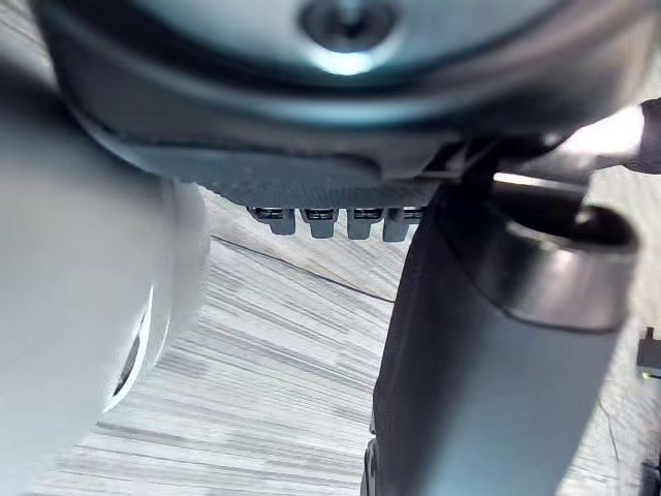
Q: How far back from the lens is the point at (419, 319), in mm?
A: 65
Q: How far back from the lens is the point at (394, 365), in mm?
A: 77
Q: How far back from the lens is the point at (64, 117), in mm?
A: 71
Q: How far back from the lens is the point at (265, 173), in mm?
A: 71
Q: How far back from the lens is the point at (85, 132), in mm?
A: 62
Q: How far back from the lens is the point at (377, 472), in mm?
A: 84
